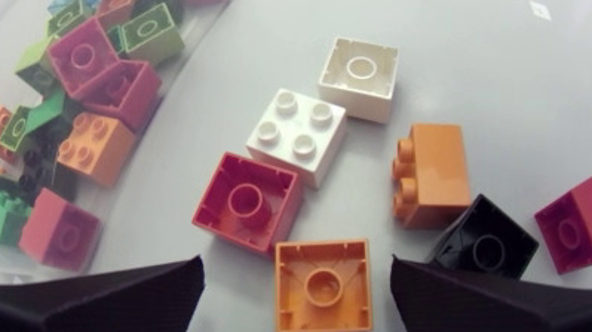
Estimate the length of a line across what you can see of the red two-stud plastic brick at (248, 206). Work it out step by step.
Actual size ~ 3.2 cm
Endpoints: (233, 241), (268, 165)
Apparent size = sqrt((268 - 233)**2 + (241 - 165)**2) = 84 px
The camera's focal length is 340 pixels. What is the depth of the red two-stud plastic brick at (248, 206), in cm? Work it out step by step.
Distance = focal length * actual size / apparent size = 340 * 3.2 / 84 = 13.0 cm
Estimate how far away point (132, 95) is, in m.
0.147
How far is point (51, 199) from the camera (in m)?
0.111
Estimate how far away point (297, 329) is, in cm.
10.2
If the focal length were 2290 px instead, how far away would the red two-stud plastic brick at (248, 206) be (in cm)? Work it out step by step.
Distance = focal length * actual size / apparent size = 2290 * 3.2 / 84 = 87.2 cm
